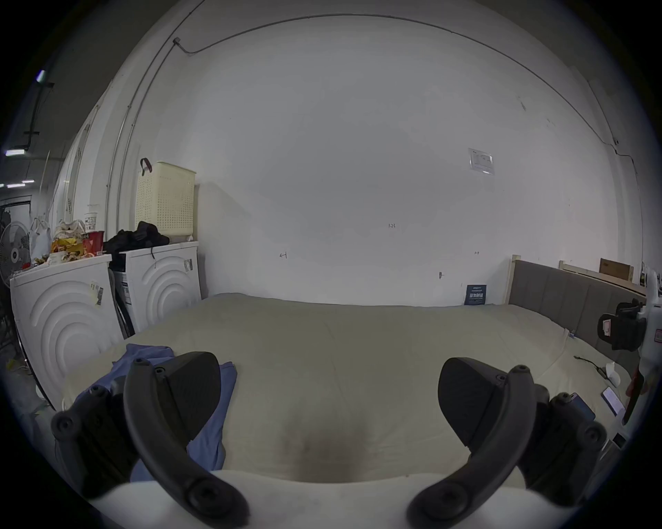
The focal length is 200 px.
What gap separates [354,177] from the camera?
1061mm

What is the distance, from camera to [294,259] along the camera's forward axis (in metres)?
1.169

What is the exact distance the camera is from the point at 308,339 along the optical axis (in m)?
0.696

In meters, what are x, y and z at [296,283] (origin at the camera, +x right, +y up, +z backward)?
(-0.213, -0.113, -1.189)

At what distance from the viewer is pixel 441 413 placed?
0.325 metres

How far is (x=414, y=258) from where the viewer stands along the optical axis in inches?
43.15

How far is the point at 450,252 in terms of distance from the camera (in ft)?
3.502

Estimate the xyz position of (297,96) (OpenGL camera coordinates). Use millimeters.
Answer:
(-231, 1163, -1000)

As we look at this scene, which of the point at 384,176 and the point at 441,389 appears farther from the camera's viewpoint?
the point at 384,176

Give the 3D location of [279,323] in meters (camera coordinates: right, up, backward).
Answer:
(-0.229, -0.256, -0.815)

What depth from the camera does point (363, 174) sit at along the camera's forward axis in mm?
1053

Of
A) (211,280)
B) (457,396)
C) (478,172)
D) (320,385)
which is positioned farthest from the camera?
(211,280)

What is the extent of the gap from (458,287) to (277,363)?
114.3 cm

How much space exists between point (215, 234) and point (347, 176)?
0.958m

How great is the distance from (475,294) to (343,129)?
1.372 meters

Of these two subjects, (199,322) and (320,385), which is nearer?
(320,385)

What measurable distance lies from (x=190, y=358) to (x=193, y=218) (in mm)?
1542

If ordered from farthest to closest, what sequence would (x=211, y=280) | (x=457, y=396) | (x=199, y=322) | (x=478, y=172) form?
(x=211, y=280) → (x=478, y=172) → (x=199, y=322) → (x=457, y=396)

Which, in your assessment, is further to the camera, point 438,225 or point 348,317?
point 438,225

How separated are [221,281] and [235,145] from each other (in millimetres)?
971

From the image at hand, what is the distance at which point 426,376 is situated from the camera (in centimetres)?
46.9

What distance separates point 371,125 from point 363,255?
2.697 ft

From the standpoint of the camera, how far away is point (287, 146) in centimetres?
106.7
